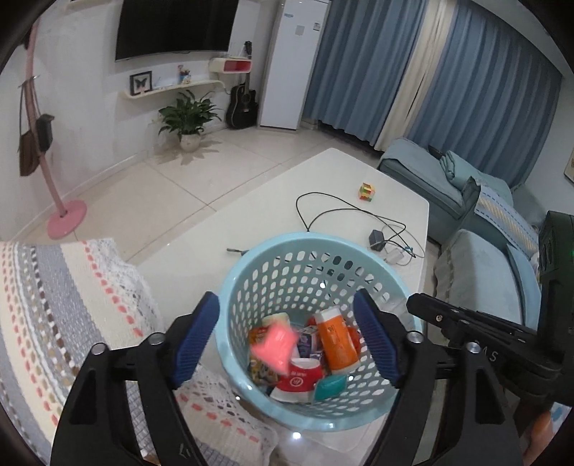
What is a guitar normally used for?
Playing music
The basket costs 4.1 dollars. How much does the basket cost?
The basket costs 4.1 dollars.
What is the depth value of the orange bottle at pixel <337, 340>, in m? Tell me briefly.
0.314 metres or so.
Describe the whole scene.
A round, light blue-green basket with holes holds several colorful items on a white surface, with a black cable lying nearby. Behind it is a bright room with a potted plant, a guitar, a wall-mounted screen and a sofa by blue-grey curtains. Black gripper parts show at the bottom.
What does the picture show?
A robot gripper's view of a perforated basket of assorted items on a white surface in a living room.
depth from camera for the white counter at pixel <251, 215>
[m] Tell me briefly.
About 0.699 metres from the camera.
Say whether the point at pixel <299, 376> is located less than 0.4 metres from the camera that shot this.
Yes
